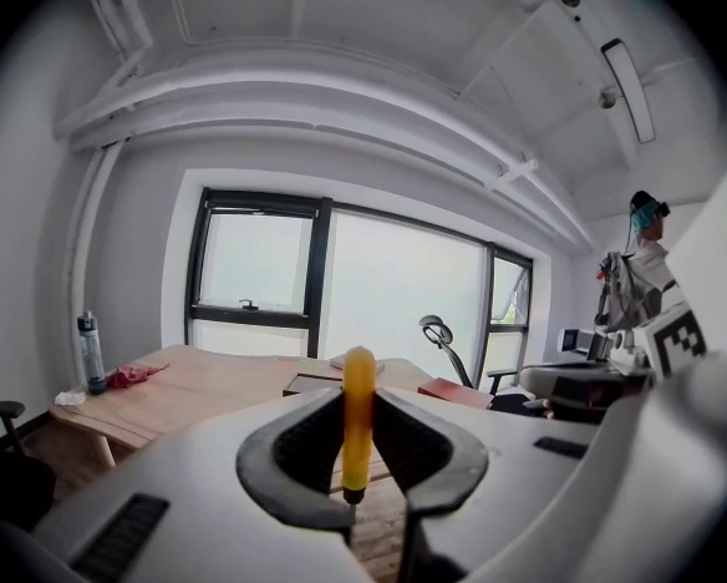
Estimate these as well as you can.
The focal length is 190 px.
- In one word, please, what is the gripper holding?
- Screwdriver
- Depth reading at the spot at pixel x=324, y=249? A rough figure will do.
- About 1.3 metres
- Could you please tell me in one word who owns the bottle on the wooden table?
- Unknown
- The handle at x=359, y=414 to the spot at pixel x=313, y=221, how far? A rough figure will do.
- About 1.4 metres
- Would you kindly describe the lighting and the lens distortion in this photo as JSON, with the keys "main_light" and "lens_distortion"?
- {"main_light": "daylight from the windows", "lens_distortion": "strong fisheye curvature with dark corners"}
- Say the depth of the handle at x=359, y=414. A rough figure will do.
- About 0.1 metres
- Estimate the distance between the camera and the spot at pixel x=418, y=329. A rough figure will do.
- About 1.6 metres
